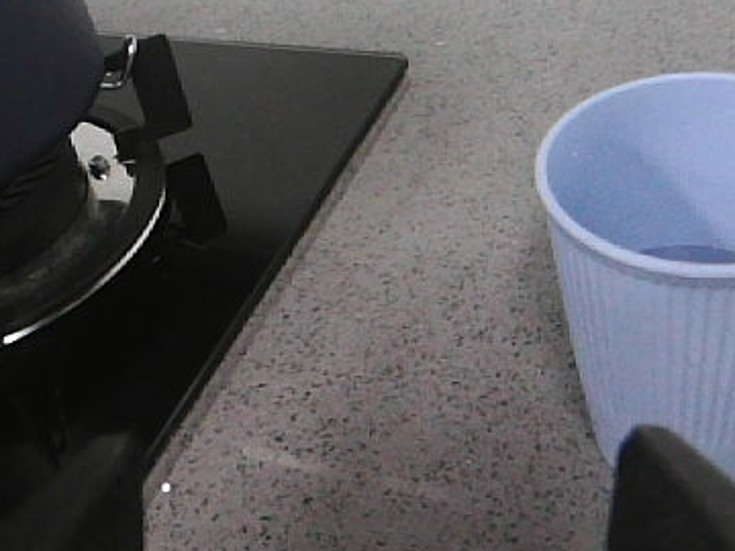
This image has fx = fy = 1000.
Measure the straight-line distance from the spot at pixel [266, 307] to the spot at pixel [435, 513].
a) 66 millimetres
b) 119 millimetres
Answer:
b)
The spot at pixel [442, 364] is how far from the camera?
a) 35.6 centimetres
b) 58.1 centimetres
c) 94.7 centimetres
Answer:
a)
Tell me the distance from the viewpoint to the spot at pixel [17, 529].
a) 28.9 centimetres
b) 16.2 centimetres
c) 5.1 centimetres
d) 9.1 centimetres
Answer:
d)
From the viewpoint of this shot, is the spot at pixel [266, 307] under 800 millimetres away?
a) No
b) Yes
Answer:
b)
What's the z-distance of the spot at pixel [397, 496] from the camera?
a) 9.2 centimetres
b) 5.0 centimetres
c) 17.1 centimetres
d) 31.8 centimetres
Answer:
d)
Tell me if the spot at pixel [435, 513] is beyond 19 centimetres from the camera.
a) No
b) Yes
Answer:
b)
